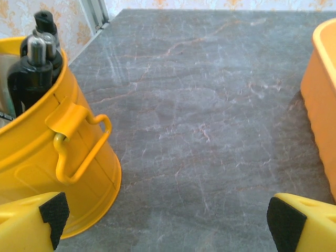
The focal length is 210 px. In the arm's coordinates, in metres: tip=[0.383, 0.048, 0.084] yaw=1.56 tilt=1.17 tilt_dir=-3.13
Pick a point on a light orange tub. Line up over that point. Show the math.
Light orange tub: pixel (325, 105)
Spot straight below the gripper: (175, 241)
Gap right in the picture ≈ 0.121 m
Gap up in the picture ≈ 0.082 m
Picture right, in the arm's axes = (cos(yaw), sin(yaw)) = (cos(1.56), sin(1.56)) = (0.011, 1.000)
Picture up, in the arm's axes = (-sin(yaw), cos(yaw)) = (-1.000, 0.011)
Move = gap right · picture right + gap up · picture up = 0.121 · (0.011, 1.000) + 0.082 · (-1.000, 0.011) = (-0.081, 0.122) m
New position = tip + move = (0.383, 0.048) + (-0.081, 0.122) = (0.302, 0.170) m
Length of the move = √((-0.081)² + 0.122²) = 0.146 m
Lined up before the move (within 0.02 m)? 0.146 ≥ 0.02, so no
